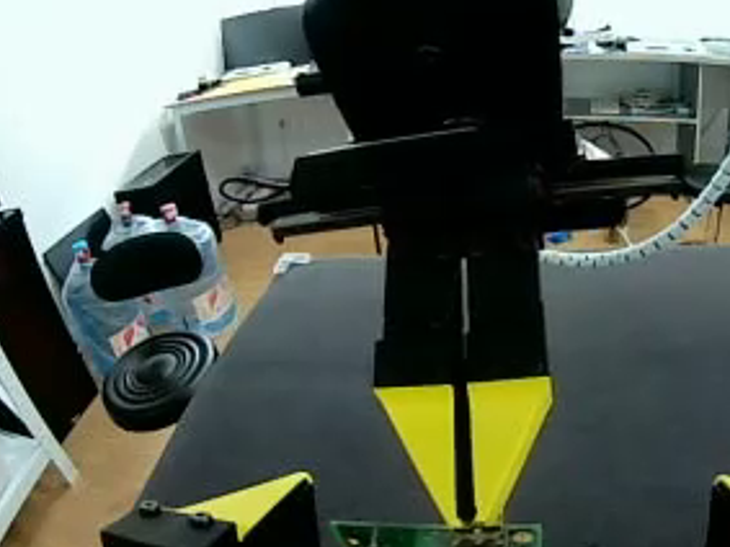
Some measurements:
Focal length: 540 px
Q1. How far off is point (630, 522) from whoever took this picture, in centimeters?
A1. 27.4 cm

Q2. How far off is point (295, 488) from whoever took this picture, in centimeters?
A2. 10.2 cm

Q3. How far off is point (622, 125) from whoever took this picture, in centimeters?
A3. 229.0 cm

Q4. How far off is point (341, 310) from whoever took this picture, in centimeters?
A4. 54.7 cm

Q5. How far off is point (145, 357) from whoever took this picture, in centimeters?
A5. 126.9 cm

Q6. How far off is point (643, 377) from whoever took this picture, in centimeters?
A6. 37.6 cm

